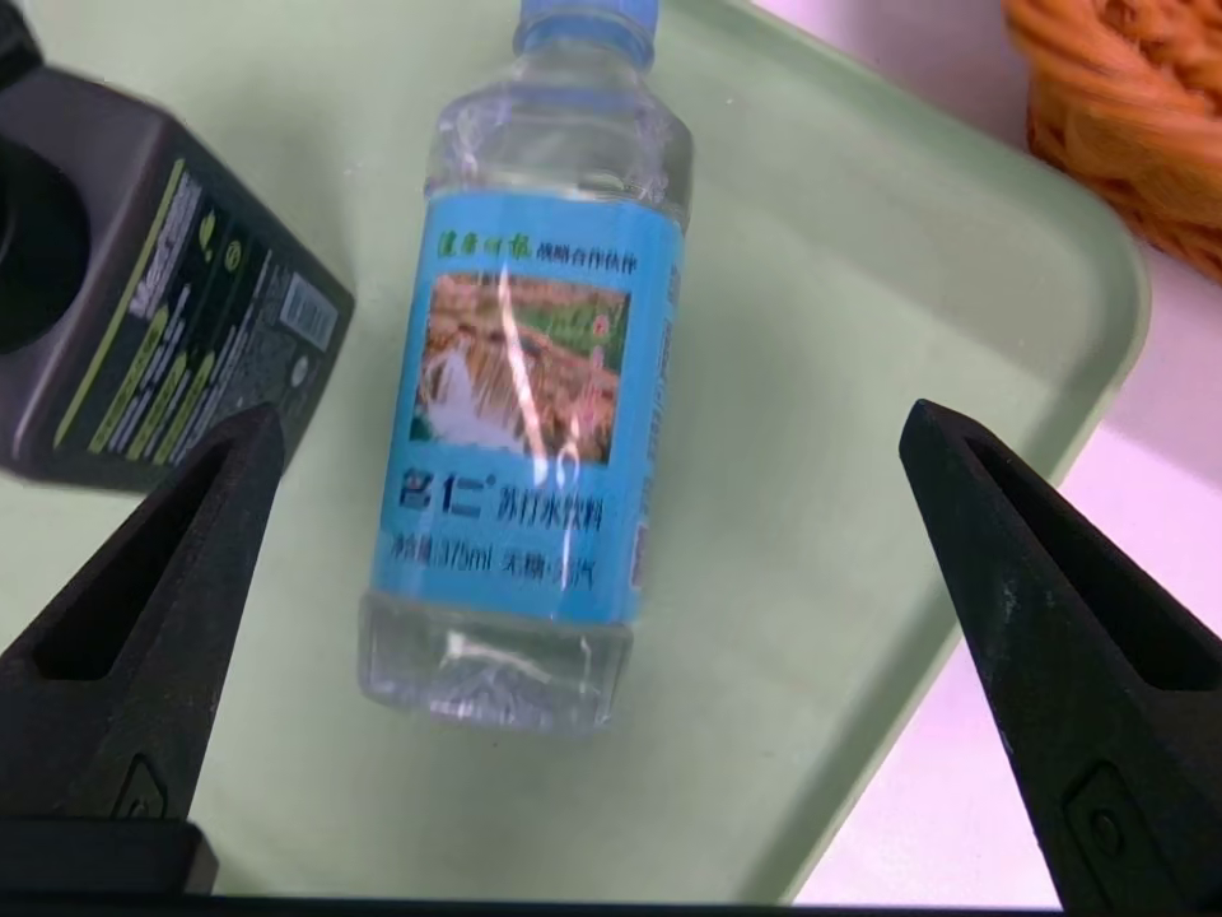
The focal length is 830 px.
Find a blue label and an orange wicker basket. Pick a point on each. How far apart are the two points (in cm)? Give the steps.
Blue label: at (547, 278), depth ≈ 16.1 cm
Orange wicker basket: at (1176, 119), depth ≈ 13.3 cm
Gap across the image ≈ 10.3 cm
Depth gap = 16.1 − 13.3 = 2.8 cm
Total distance = √(gap across the image² + depth gap²) = √(10.3² + 2.8²) = 10.7 cm
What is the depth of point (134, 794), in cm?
7.2
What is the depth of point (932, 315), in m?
0.212
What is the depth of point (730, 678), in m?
0.209
